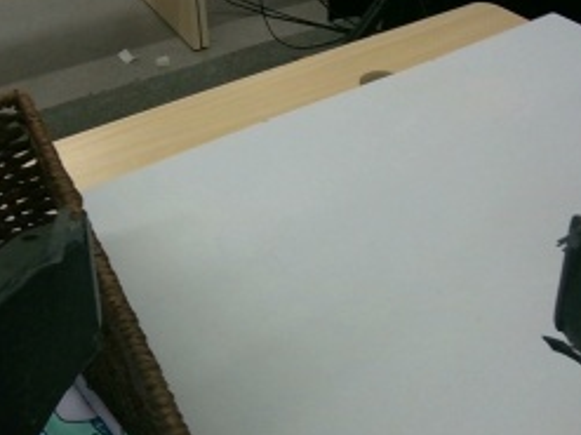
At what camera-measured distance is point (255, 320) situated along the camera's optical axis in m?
0.315

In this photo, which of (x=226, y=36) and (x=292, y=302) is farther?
(x=226, y=36)

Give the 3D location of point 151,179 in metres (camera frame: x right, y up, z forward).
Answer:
(-0.109, 0.030, 0.399)

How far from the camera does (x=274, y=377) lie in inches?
11.44

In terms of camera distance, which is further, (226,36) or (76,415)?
(226,36)

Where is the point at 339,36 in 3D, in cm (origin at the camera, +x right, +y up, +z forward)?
(17.3, 63.6, 177.1)

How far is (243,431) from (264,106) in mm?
317

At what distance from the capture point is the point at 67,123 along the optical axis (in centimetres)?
152.5

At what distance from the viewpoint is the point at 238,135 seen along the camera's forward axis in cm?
43.7

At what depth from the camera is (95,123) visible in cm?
152.5

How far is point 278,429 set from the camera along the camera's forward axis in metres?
0.272

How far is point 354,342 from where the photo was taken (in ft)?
1.006

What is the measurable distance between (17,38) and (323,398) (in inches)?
79.46

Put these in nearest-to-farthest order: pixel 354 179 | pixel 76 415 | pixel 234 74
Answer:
pixel 76 415 < pixel 354 179 < pixel 234 74

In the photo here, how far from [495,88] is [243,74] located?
131.9cm

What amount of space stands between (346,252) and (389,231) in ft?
0.122

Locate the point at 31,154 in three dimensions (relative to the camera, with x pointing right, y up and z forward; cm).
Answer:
(-14.9, 3.7, 29.1)

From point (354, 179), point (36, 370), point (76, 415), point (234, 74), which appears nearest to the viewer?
point (36, 370)

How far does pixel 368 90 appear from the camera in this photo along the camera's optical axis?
483 millimetres

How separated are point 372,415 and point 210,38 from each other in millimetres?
1786

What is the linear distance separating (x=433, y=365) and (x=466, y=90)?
292 millimetres

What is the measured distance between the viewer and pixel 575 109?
0.465m

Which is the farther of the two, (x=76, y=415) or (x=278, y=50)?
(x=278, y=50)
